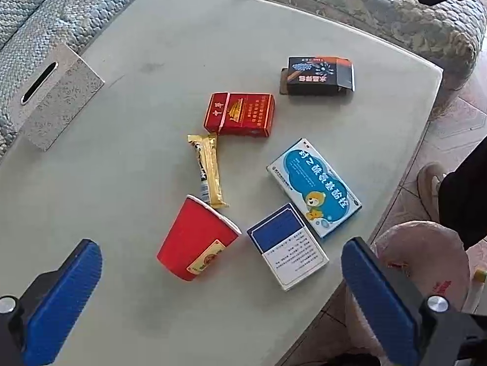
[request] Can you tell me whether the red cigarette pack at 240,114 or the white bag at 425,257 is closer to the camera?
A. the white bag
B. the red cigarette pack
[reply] B
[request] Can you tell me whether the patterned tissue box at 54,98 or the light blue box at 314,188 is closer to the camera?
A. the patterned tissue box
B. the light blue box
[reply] B
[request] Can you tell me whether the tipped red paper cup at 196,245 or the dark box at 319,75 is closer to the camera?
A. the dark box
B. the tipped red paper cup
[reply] B
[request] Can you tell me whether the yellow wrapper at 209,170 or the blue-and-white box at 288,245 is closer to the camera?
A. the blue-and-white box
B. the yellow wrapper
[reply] A
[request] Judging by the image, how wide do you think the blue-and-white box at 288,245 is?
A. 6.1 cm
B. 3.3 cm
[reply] A
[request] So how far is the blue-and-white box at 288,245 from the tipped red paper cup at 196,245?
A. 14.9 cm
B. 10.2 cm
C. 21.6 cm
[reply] B
